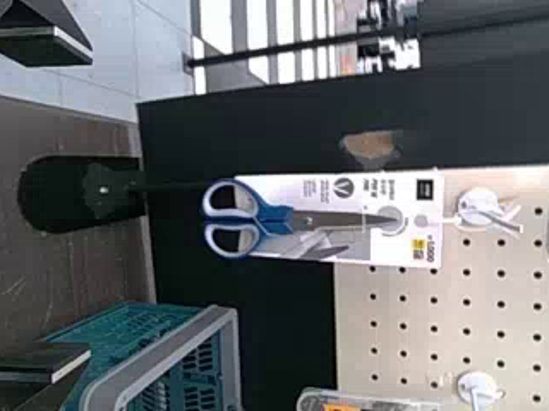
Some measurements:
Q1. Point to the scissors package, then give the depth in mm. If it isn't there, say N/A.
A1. (x=347, y=220), 302 mm

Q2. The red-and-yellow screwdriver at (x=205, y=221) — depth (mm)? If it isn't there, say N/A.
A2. N/A

